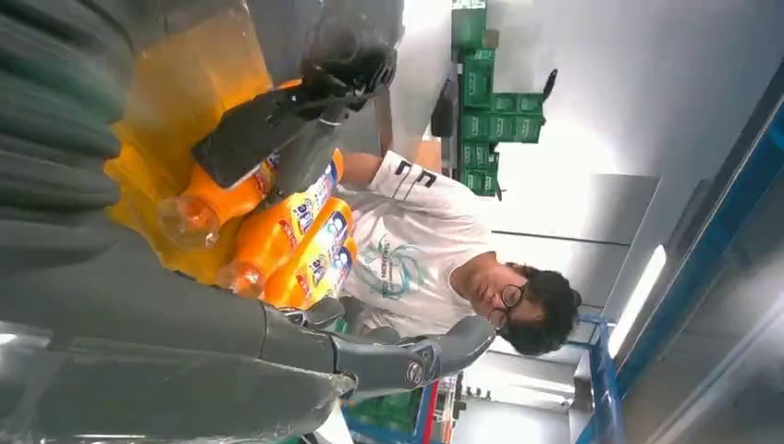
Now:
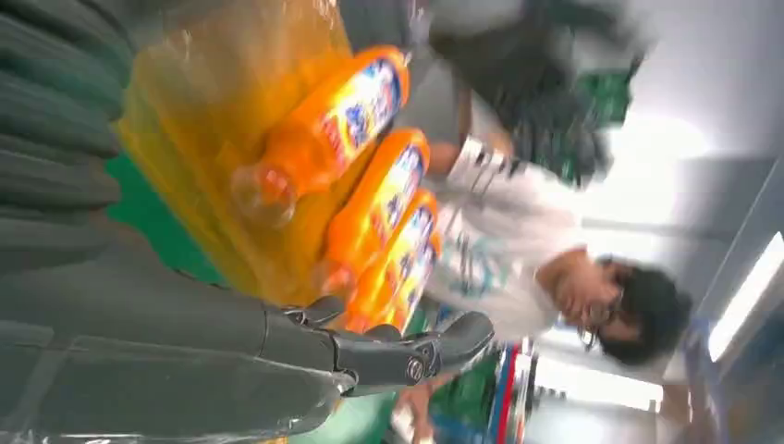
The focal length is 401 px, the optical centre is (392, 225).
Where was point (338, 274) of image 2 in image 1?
[246, 274]
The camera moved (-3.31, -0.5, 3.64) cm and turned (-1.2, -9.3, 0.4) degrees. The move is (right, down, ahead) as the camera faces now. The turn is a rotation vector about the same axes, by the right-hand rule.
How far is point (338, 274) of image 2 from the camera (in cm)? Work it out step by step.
Match in image 1: (246, 274)
Lens distortion: small
Corrected for the turn = (246, 274) rotated by (1.2, 9.3, -0.4) degrees = (317, 264)
Shift in x = 317 - 338 = -21 px
Pixels from centre = 317 - 392 = -75 px
Depth = (focal length * move right - pixels from centre * move ahead) / shift = (401 * (-3.31) - (-75) * 3.64) / (-21) = (-1327.31 - (-273)) / (-21) = -1054.31 / (-21) = 50.2 cm
